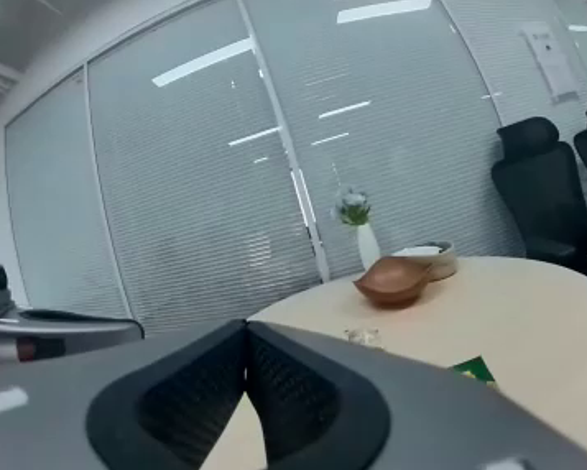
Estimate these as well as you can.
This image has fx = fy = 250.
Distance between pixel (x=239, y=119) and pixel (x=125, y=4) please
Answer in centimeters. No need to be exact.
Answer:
134 centimeters.
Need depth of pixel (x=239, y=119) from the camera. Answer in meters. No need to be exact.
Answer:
1.09 meters.
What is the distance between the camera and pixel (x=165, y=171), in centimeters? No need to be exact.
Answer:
112 centimeters.
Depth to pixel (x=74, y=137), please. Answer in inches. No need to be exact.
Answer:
44 inches.
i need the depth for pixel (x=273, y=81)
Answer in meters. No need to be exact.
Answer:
1.06 meters.
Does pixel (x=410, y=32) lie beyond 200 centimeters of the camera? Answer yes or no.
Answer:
No.
